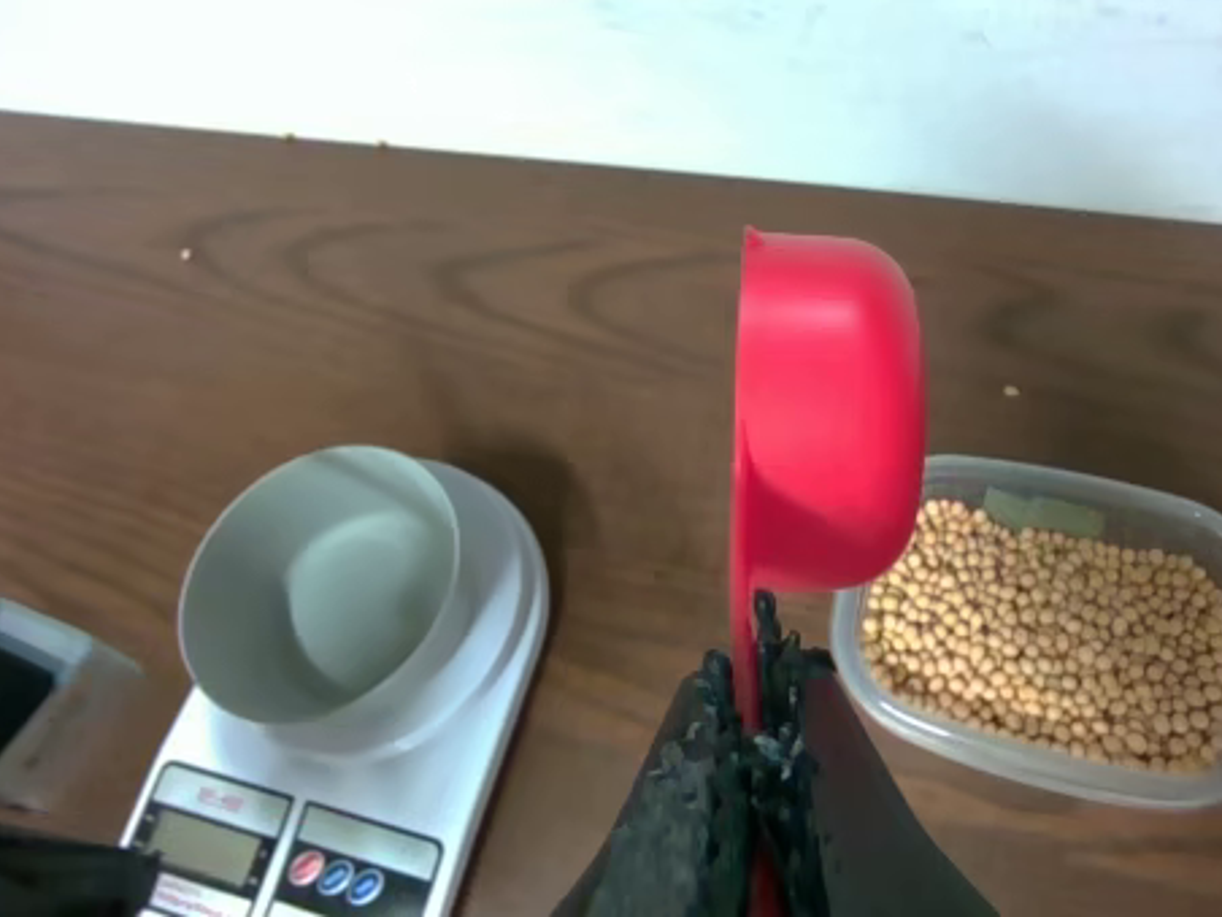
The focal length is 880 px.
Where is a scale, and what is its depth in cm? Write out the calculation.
Location: (304, 818)
Edge pixels: (191, 663), (506, 739)
Span in the image = √((506 − 191)² + (739 − 663)²) = 324 px
Actual span ≈ 12.9 cm
Depth = focal length × actual span ÷ span in the image = 880 × 12.9 ÷ 324 = 35.0 cm
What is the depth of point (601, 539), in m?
0.444
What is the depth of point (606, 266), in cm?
53.4
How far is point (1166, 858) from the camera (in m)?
0.350
